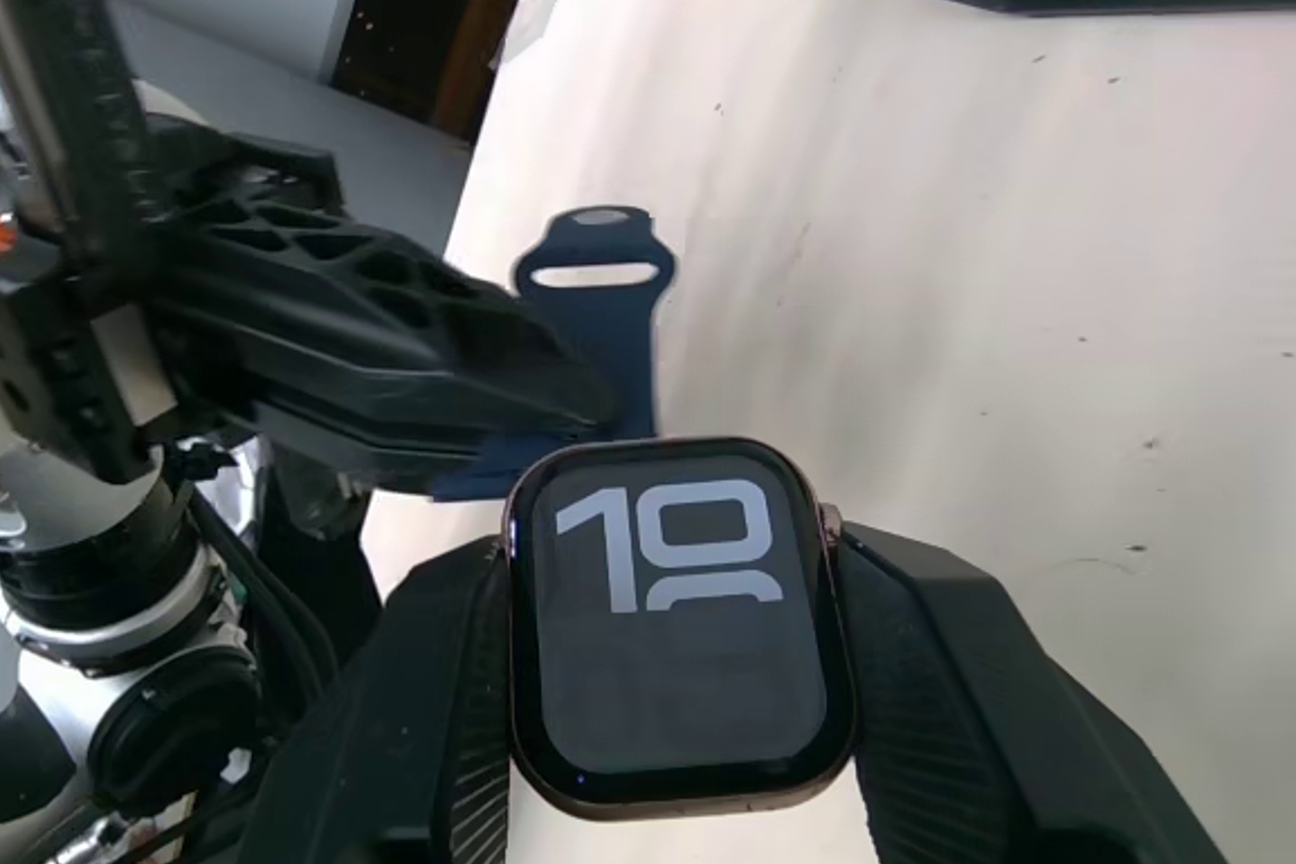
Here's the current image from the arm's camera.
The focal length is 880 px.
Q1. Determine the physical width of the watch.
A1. I'd say 3.3 cm.

